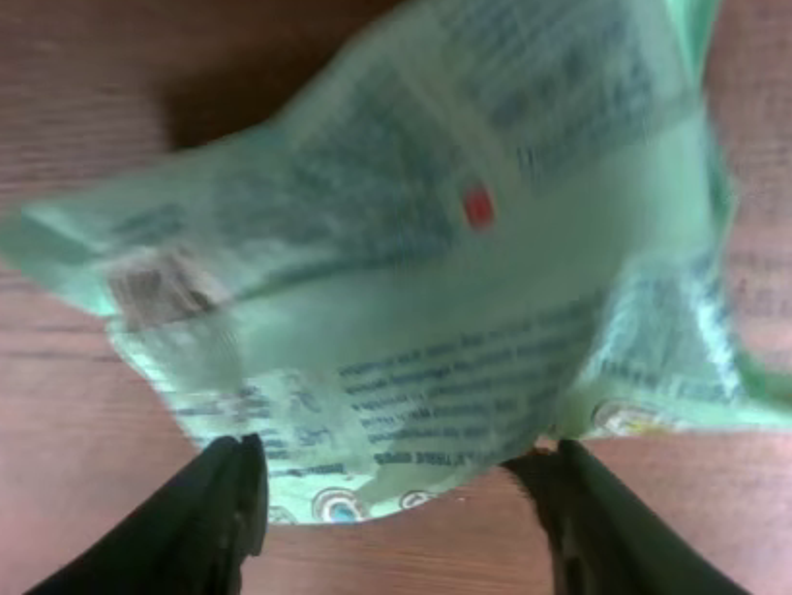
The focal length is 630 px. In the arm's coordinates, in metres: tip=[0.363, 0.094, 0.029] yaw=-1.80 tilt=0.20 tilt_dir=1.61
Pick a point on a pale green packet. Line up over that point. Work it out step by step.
Pale green packet: pixel (399, 283)
Going straight down, the gripper lands at: (396, 436)
Error right in the picture ~ -0.001 m
Error up in the picture ~ 0.025 m
Picture right, in the arm's axes = (cos(yaw), sin(yaw)) = (cos(-1.80), sin(-1.80)) = (-0.227, -0.974)
Picture up, in the arm's axes = (-sin(yaw), cos(yaw)) = (0.974, -0.227)
Move = error right * picture right + error up * picture up = -0.001 * (-0.227, -0.974) + 0.025 * (0.974, -0.227) = (0.025, -0.005) m
New position = tip + move = (0.363, 0.094) + (0.025, -0.005) = (0.388, 0.089) m
Distance to move = sqrt(0.025**2 + (-0.005)**2) = 0.025 m
Lined up before the move (within 0.02 m)? 0.025 >= 0.02, so no
